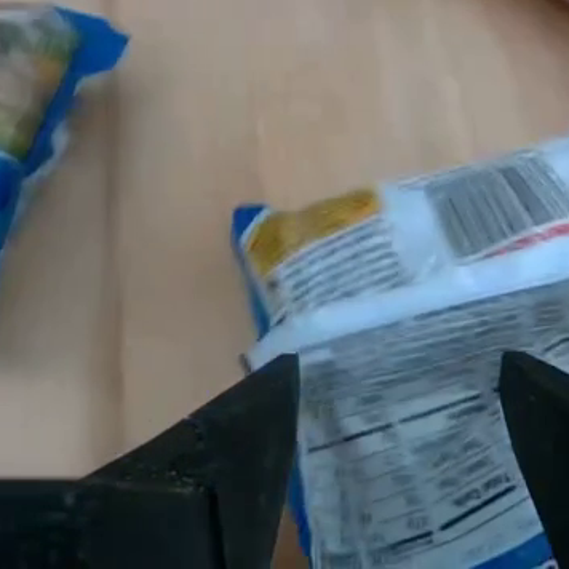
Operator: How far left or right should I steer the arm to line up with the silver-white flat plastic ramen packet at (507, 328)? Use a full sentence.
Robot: The TCP must translate sideways to align with the silver-white flat plastic ramen packet at (507, 328), by 22 millimeters right.
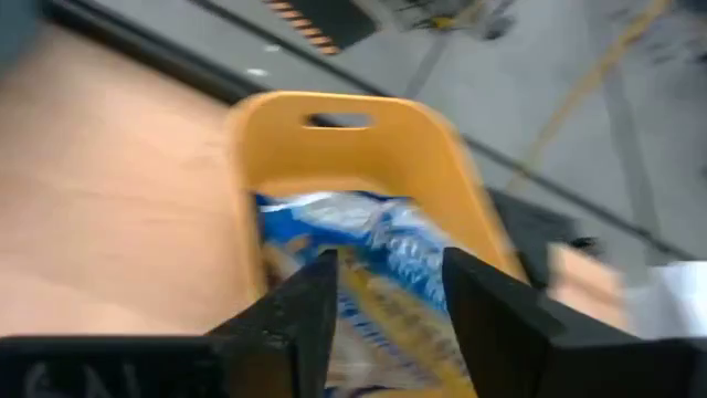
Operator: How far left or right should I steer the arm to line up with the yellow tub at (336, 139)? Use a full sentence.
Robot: The TCP must translate sideways to align with the yellow tub at (336, 139), by 23 millimeters left.
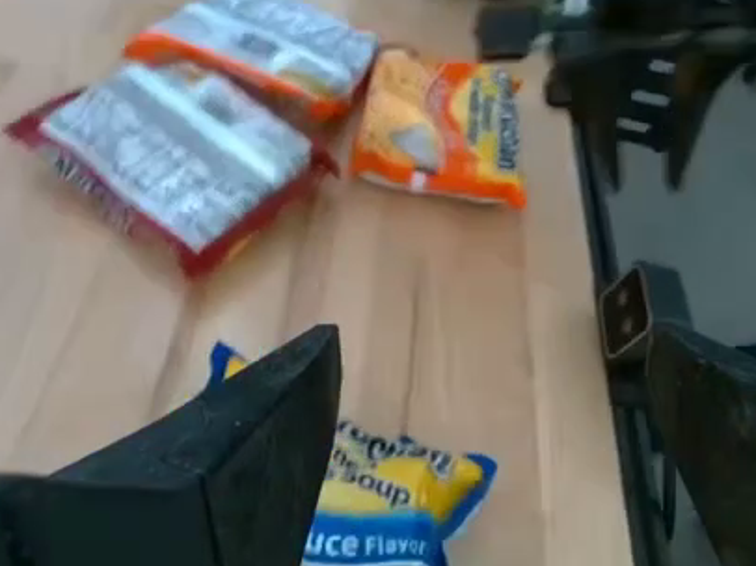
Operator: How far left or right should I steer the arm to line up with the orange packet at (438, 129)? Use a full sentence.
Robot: The TCP must translate sideways to align with the orange packet at (438, 129), by 14 millimeters left.
